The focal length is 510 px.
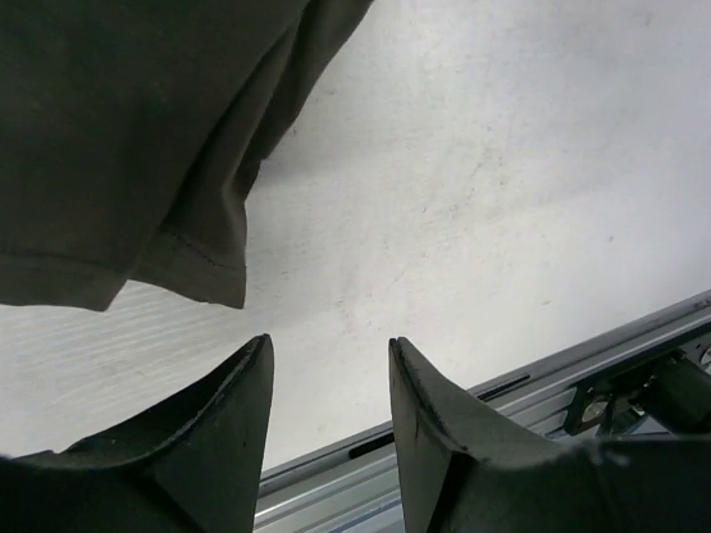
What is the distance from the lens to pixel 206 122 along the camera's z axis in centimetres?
16.2

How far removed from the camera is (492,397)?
0.371 metres

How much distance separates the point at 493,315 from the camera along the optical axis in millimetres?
311

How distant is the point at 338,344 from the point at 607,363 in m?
0.275

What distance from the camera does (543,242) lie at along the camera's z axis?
0.297 m

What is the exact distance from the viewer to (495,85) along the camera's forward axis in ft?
0.735

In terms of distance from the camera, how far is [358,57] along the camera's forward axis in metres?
0.189

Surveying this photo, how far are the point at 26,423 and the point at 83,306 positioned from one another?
3.00 inches

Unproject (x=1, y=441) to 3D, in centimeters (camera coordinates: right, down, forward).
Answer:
(-14.5, 7.2, 20.0)

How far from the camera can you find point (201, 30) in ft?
0.479

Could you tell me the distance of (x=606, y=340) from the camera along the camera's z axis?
0.405m

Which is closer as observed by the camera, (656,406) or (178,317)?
(178,317)

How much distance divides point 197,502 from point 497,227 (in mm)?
229

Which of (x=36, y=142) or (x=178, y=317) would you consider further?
(x=178, y=317)

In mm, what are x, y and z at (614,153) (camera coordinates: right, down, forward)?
(145, -63, 285)

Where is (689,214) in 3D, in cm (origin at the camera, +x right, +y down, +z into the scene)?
(23.6, -3.7, 35.7)

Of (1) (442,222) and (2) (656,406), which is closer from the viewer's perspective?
(1) (442,222)

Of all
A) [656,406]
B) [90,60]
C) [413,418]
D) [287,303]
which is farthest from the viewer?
[656,406]

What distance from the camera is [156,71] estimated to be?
0.484ft

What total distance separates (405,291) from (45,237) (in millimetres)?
167

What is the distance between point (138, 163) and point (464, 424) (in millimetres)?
129

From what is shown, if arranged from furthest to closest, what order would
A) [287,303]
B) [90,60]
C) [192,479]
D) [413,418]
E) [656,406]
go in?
[656,406]
[287,303]
[90,60]
[413,418]
[192,479]

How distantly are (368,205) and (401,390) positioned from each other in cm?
12.5
